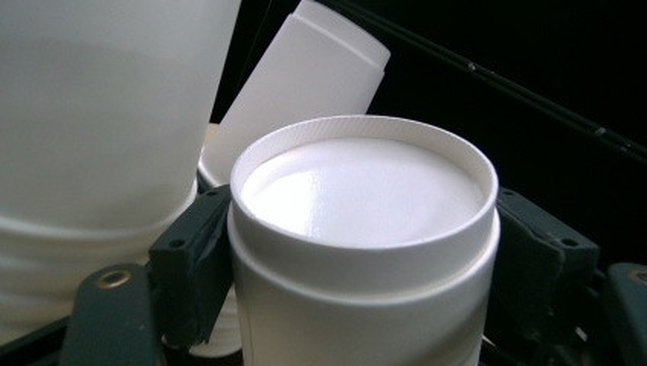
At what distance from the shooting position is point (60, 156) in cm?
8.9

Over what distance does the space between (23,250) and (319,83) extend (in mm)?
138

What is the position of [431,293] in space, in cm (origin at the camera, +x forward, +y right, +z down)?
(6.3, 2.1, 2.1)

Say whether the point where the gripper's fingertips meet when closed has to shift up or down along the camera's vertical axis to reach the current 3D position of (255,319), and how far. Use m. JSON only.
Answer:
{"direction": "down", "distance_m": 0.024}

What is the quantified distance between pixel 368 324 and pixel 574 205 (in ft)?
4.01

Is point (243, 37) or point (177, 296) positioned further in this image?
point (243, 37)

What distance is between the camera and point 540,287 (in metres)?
0.07

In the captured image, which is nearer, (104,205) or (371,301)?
(371,301)

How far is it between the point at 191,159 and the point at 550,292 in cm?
11.7

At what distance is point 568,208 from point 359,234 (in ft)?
3.98

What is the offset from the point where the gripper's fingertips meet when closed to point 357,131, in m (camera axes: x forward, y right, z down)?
(0.003, 0.002, -0.024)

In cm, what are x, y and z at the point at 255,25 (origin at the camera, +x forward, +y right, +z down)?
(132.7, -26.9, -63.5)

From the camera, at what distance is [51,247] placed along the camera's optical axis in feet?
0.32

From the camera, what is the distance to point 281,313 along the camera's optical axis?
6.7cm

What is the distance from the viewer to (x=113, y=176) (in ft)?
0.32

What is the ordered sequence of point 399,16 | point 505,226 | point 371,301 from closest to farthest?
point 371,301 → point 505,226 → point 399,16

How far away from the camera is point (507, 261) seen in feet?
0.27

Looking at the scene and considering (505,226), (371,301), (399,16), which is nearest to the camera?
(371,301)

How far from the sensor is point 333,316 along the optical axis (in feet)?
0.21

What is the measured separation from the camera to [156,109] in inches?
3.86

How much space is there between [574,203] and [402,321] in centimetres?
121.6

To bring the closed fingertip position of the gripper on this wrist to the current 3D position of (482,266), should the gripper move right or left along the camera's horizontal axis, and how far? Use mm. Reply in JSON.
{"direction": "right", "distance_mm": 23}

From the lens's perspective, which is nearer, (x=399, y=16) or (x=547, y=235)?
(x=547, y=235)

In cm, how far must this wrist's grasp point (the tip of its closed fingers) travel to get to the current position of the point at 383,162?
2.2

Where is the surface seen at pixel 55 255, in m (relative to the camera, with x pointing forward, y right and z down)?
(0.099, -0.080, 0.022)

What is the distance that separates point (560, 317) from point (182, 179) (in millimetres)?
120

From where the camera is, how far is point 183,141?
4.48 inches
